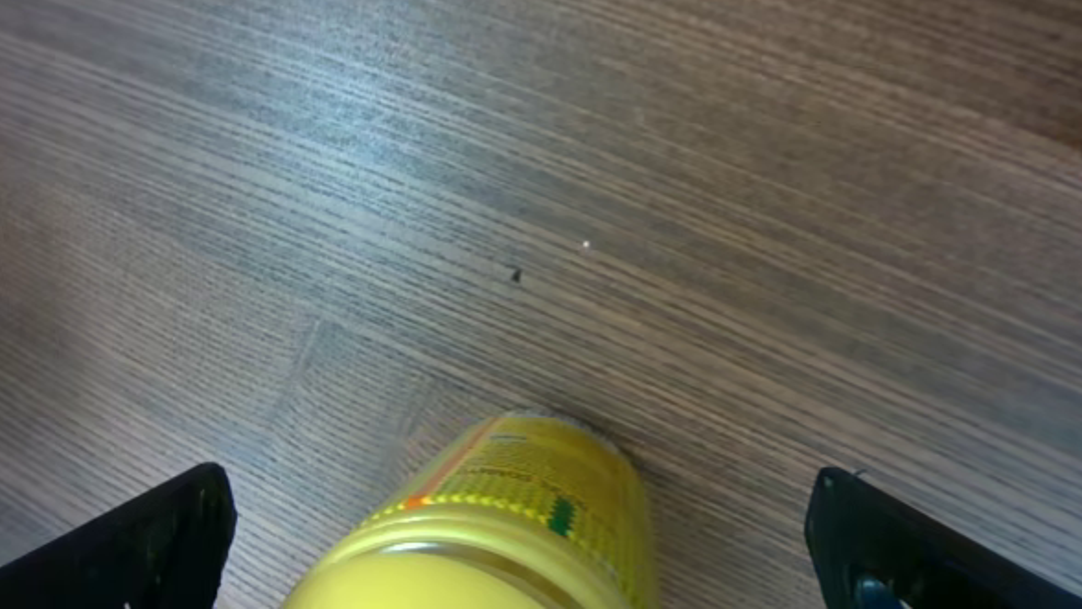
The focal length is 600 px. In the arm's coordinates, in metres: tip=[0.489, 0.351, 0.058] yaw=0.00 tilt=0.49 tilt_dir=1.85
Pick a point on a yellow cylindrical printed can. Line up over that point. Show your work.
Yellow cylindrical printed can: pixel (512, 532)
Where the gripper would land: (519, 494)
Error right in the image ≈ 0.001 m
Error up in the image ≈ -0.001 m
Image right, in the arm's axes = (cos(yaw), sin(yaw)) = (cos(0.00), sin(0.00)) = (1.000, 0.000)
Image up, in the arm's axes = (-sin(yaw), cos(yaw)) = (0.000, 1.000)
Move = error right · image right + error up · image up = 0.001 · (1.000, 0.000) + (-0.001) · (0.000, 1.000) = (0.001, -0.001) m
Target = tip + move = (0.489, 0.351) + (0.001, -0.001) = (0.490, 0.350) m
Distance to move = √(0.001² + (-0.001)²) = 0.001 m
Already lined up (within 0.02 m)? 0.001 < 0.02, so yes
